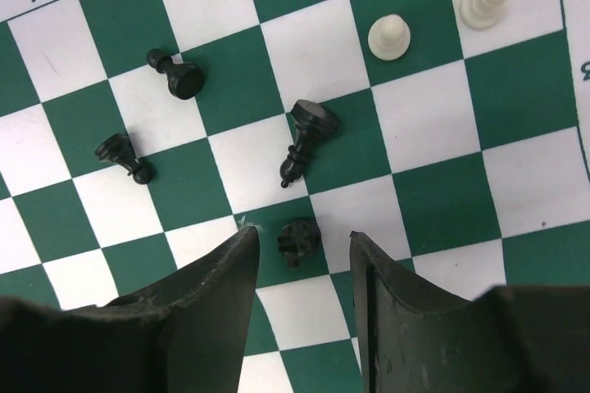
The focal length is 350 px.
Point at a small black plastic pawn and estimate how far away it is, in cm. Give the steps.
Location: (114, 151)
Opposite edges: (106, 139), (144, 183)
Apparent span = √((144 - 106)² + (183 - 139)²) = 58 px
Actual span ≈ 2.4 cm
Distance = focal length · actual span / apparent span = 350 · 2.4 / 58 = 14.5 cm
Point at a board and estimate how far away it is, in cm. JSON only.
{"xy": [478, 165], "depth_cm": 14.4}
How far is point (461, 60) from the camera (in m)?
0.137
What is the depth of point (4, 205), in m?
0.178
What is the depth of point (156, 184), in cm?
16.4
